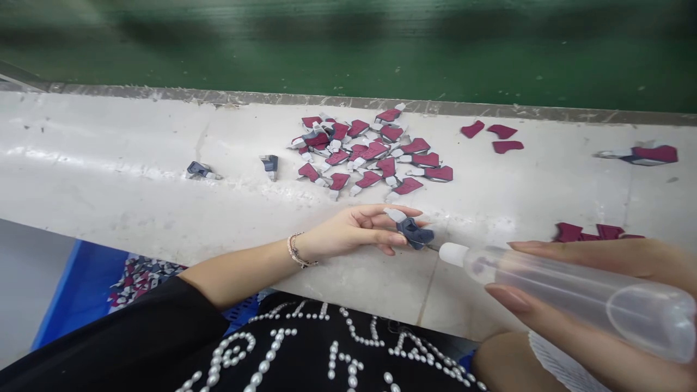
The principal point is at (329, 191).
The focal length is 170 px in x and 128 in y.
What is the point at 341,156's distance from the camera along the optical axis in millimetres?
265

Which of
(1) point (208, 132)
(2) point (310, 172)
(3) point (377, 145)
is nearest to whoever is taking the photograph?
(3) point (377, 145)

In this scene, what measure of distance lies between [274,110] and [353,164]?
0.21 meters

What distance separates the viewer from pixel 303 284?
260mm

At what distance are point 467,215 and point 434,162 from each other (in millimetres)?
111

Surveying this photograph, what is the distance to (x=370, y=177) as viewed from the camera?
25.2cm

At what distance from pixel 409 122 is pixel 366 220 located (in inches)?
8.65

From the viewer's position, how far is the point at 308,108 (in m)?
0.31

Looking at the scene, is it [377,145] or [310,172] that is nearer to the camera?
[377,145]

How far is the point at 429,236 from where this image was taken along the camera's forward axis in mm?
168

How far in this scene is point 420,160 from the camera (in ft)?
0.81

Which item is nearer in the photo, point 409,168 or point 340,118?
point 409,168

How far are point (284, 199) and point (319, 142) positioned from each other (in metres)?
0.14

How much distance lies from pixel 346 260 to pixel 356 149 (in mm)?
222

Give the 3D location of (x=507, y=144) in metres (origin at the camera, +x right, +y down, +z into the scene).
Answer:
(0.255, -0.090, 0.244)

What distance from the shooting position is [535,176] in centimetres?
23.4

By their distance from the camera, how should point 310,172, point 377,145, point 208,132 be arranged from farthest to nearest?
point 208,132 → point 310,172 → point 377,145

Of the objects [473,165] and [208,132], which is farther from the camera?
[208,132]

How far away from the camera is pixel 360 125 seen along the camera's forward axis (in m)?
0.27

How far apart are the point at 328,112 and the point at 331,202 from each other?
0.21m

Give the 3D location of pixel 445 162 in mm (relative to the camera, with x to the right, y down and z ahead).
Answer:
(173, -58, 254)

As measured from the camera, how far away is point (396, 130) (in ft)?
0.84

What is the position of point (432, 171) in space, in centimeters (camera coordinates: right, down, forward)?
(14.7, -3.9, 24.4)
